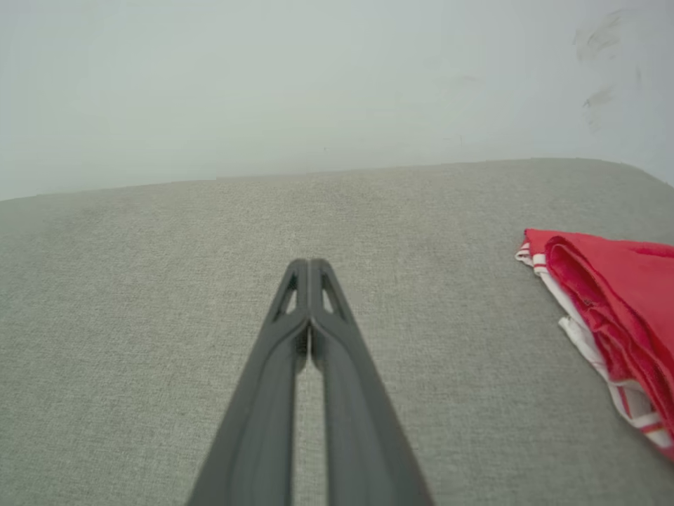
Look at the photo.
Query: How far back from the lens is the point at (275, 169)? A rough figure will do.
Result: The camera is 26in from the point at (275, 169).
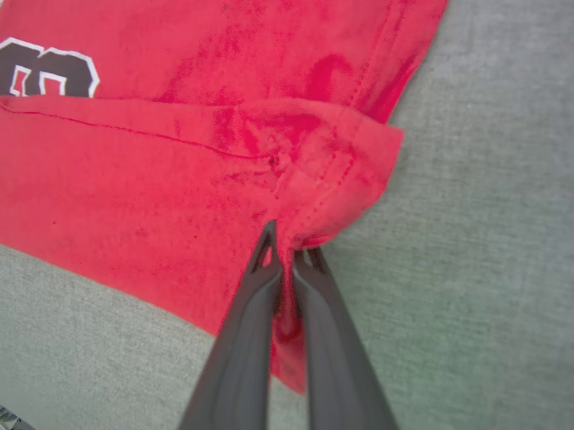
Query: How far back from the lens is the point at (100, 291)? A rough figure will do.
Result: The camera is 5in from the point at (100, 291).
